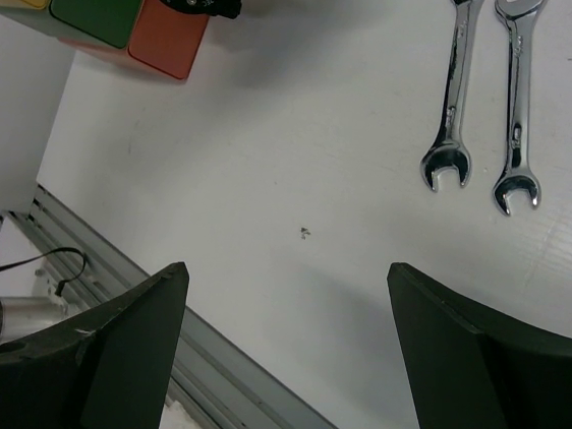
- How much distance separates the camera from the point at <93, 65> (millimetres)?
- Roughly 613mm from the viewpoint.
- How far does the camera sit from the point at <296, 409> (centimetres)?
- Somewhere near 30.1cm.
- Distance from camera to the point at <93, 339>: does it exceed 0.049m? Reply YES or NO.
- YES.
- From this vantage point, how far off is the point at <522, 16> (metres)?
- About 0.243m from the camera.
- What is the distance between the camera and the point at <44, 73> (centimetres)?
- The depth is 73.0cm.
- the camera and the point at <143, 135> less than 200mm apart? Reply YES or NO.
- NO.
